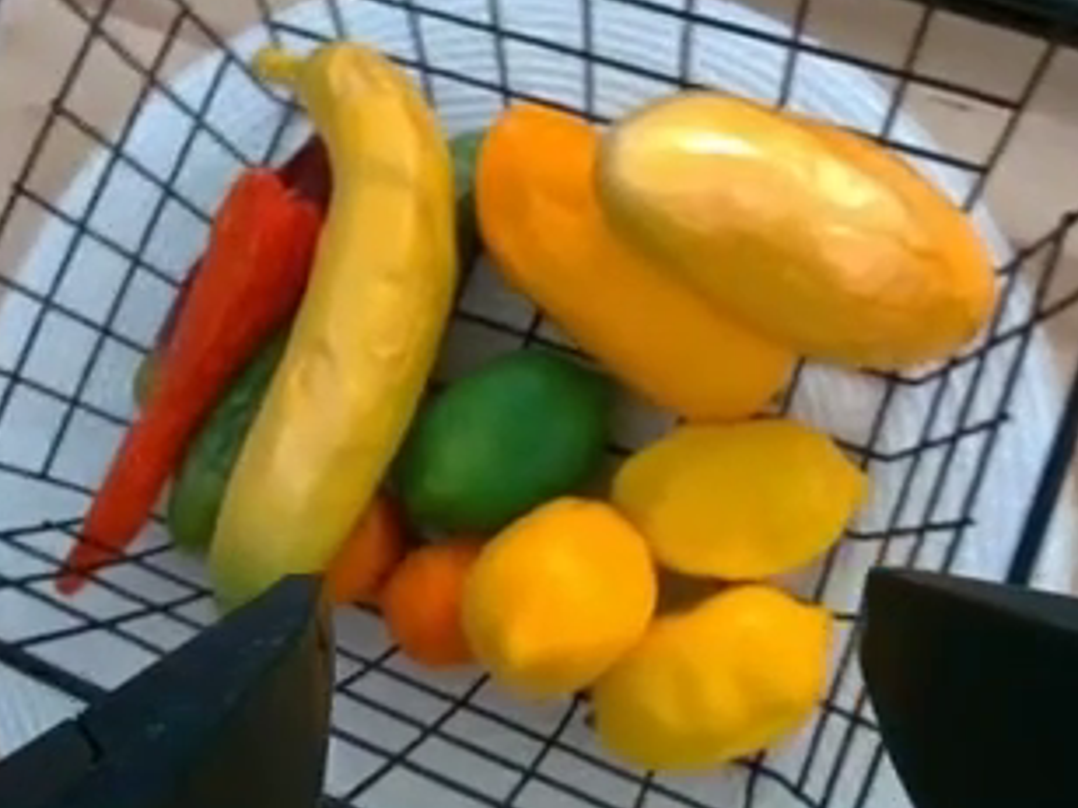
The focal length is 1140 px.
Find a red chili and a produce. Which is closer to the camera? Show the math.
Red chili: at (246, 285), depth ≈ 33.6 cm
Produce: at (761, 197), depth ≈ 26.5 cm
Depths: 26.5 < 33.6
Answer: produce
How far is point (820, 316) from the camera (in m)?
0.278
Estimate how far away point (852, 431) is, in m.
0.355
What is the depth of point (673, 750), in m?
0.304
